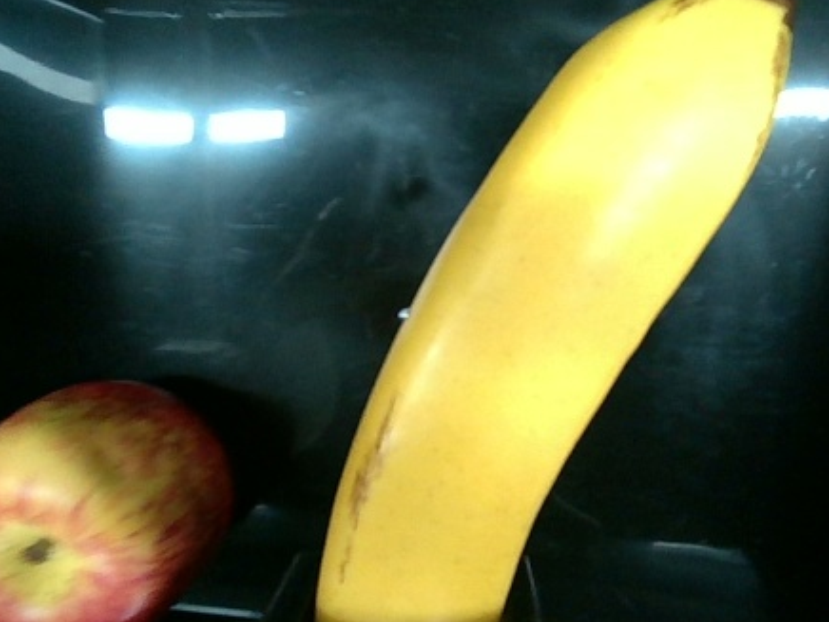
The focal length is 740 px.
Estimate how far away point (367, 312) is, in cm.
22.9
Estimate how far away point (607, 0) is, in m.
0.204
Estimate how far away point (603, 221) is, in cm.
10.5
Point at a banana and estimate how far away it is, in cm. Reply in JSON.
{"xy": [630, 162], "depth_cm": 10.4}
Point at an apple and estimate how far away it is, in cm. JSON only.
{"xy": [77, 520], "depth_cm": 17.9}
